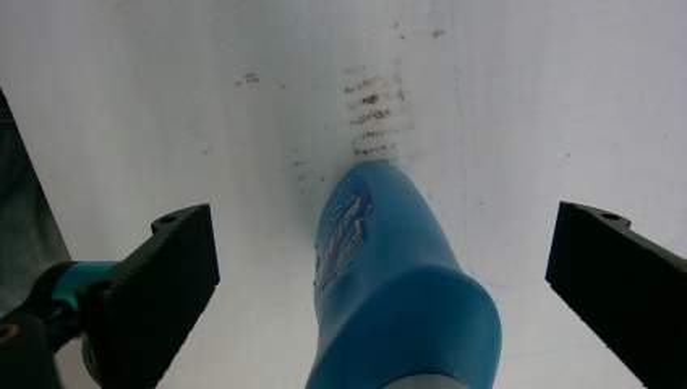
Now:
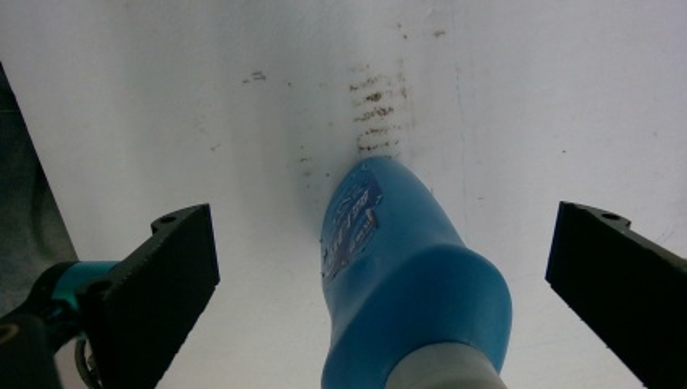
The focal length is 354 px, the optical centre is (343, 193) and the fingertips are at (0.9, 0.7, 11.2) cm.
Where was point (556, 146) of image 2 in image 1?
[560, 150]
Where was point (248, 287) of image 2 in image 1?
[245, 291]
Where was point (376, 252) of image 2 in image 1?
[362, 267]
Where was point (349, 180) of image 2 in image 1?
[343, 185]
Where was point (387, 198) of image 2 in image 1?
[377, 209]
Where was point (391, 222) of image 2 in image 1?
[378, 236]
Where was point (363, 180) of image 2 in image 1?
[357, 187]
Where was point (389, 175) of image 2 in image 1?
[382, 183]
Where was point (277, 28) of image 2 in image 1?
[270, 28]
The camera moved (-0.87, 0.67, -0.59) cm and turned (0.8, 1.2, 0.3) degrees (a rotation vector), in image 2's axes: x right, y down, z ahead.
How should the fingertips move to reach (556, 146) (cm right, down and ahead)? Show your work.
In image 1: (560, 150)
Lens distortion: small
Corrected for the turn = (560, 150) rotated by (-0.8, -1.2, -0.3) degrees = (549, 154)
Parallax in y = 154 − 146 = 8 px, too small to triangulate
Depth ≈ 26.5 cm
Right of the camera ≈ 16.2 cm
Down from the camera ≈ -3.6 cm
From the fingertips = (right, down, depth) − fingertips = (16.2, -3.6, 26.5) − (0.9, 0.7, 11.2) = (15.3, -4.3, 15.3) cm
If I closed now, would that point be between the fingertips? no
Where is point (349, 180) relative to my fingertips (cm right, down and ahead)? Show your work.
In image 1: (343, 185)
Lens distortion: small
Corrected for the turn = (343, 185) rotated by (-0.8, -1.2, -0.3) degrees = (336, 190)
Parallax in x = 336 − 349 = -13 px
Pixels from centre = 336 − 343 = -7 px
Depth = (focal length × move right − pixels from centre × move ahead) ÷ parallax = (354 × (-0.87) − (-7) × (-0.59)) ÷ (-13) = (-307.98 − 4.13) ÷ (-13) = -312.11 ÷ (-13) = 24.0 cm
Right of the camera = (x − centre x) × depth ÷ focal length = (349 − 343) × 24.0 ÷ 354 = 0.4 cm
Down from the camera = (y − centre y) × depth ÷ focal length = (180 − 193) × 24.0 ÷ 354 = -0.9 cm
From the fingertips = (right, down, depth) − fingertips = (0.4, -0.9, 24.0) − (0.9, 0.7, 11.2) = (-0.5, -1.6, 12.8) cm
If I closed now, would that point be between the fingertips? no
